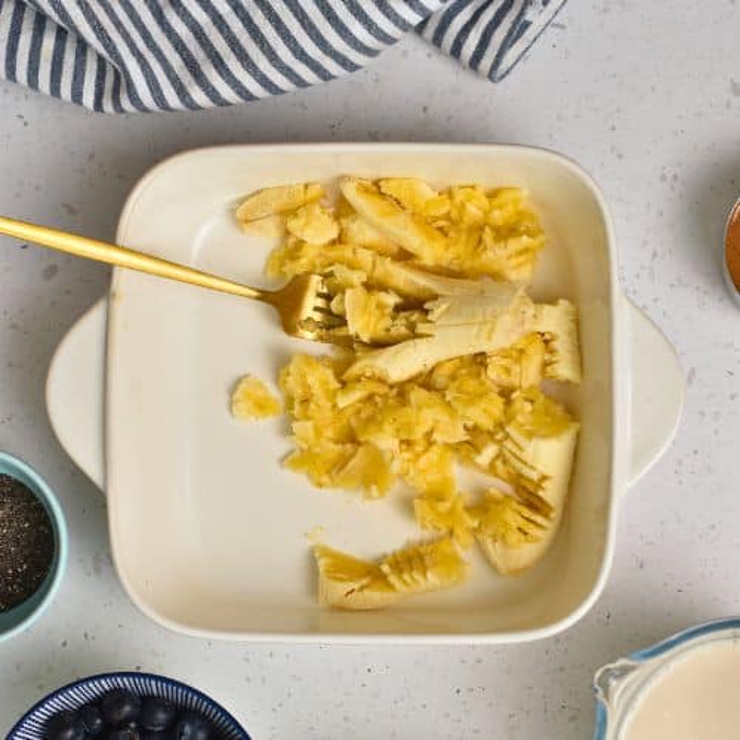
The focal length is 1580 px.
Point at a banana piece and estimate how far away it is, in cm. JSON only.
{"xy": [449, 341], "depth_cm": 67.3}
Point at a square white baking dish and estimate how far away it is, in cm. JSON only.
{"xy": [230, 468], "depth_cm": 71.1}
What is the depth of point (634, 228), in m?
0.71
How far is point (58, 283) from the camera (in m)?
0.71
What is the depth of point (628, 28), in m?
0.70
